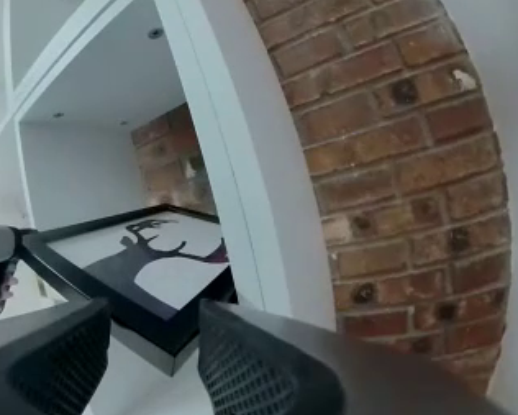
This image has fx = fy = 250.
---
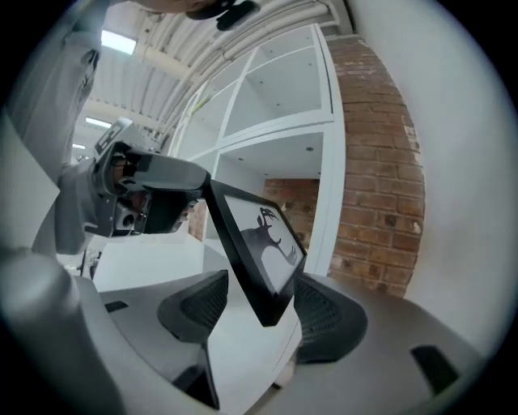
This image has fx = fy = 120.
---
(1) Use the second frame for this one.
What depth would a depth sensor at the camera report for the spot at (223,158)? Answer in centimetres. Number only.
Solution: 31.0
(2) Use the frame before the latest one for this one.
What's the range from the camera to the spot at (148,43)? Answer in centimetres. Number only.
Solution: 18.6
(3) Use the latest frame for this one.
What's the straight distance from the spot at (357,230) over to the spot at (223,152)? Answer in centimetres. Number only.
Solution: 48.2
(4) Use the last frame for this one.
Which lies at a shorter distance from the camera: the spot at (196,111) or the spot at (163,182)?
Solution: spot at (163,182)
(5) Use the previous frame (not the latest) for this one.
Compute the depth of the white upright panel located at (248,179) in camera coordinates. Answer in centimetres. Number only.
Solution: 13.5
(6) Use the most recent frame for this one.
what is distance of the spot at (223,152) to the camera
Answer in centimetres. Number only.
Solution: 29.3
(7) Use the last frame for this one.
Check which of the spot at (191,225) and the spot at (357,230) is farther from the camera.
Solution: spot at (191,225)
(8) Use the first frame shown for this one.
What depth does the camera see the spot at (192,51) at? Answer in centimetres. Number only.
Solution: 12.8
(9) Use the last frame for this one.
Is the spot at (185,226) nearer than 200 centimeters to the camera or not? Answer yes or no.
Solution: Yes.
